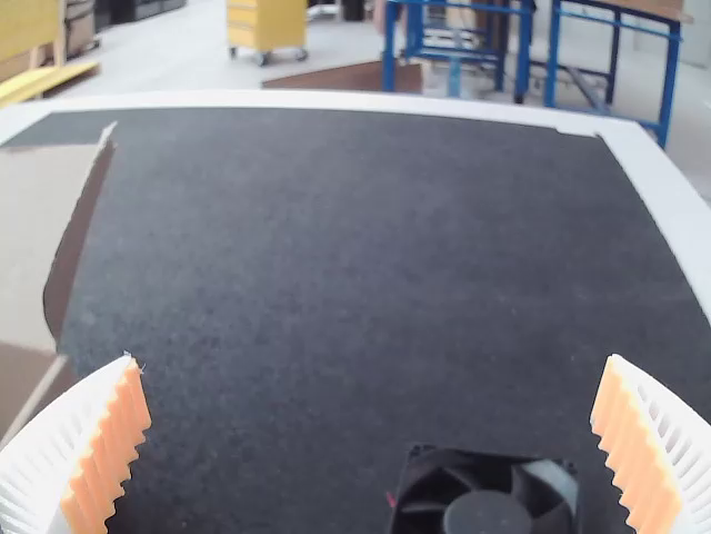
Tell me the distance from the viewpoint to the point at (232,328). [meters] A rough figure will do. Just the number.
0.44
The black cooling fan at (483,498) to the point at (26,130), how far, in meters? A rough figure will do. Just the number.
1.03
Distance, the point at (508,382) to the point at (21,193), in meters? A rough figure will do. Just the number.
0.34
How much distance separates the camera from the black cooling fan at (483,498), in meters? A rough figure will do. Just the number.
0.28
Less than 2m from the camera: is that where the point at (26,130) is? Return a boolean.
True
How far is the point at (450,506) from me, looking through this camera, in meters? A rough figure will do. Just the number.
0.27
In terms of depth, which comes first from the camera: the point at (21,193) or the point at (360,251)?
point at (21,193)
